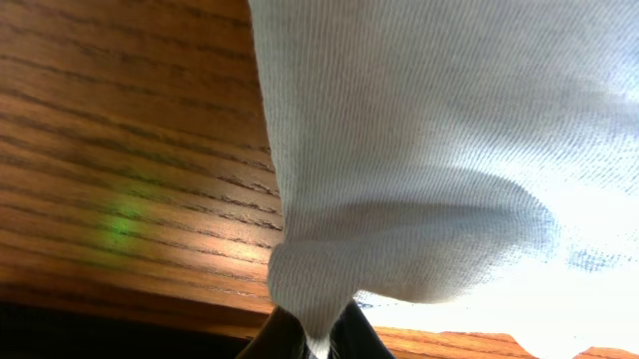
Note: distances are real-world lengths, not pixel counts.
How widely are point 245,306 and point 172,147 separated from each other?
63mm

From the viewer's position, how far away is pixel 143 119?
0.063m

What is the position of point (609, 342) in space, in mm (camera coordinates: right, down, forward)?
(104, 59, 116)

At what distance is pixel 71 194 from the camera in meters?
0.076

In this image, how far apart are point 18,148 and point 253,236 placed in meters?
0.053

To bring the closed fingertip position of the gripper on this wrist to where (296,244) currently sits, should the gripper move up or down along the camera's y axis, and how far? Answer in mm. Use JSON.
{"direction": "up", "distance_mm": 17}

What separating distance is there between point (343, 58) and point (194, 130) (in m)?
0.033

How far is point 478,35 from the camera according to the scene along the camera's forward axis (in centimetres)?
5.4

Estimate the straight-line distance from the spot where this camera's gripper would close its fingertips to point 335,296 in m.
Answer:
0.020

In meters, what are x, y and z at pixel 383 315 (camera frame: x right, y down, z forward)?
(0.020, 0.043, 0.102)

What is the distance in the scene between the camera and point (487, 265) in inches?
3.24

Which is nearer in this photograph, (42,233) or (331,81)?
(331,81)

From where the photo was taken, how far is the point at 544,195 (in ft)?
0.245

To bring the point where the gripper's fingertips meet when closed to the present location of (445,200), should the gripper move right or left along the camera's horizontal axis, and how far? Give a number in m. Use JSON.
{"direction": "right", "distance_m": 0.030}

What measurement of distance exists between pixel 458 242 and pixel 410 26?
0.172 ft

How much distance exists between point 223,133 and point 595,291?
0.377 feet

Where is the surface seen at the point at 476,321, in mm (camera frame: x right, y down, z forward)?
(52, 47, 107)

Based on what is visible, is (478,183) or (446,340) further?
(446,340)

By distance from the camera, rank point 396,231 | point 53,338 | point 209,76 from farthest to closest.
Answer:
point 53,338, point 396,231, point 209,76

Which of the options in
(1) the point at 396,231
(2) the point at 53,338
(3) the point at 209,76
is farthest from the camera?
(2) the point at 53,338

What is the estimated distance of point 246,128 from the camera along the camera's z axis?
64 millimetres

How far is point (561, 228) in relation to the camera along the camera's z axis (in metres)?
0.081

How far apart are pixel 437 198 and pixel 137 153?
0.067m

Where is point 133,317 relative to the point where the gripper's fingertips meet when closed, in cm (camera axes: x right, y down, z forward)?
(-6.4, 1.4, 1.6)

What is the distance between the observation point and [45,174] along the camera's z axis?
0.235 ft

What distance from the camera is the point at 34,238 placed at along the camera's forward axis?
8.5 centimetres
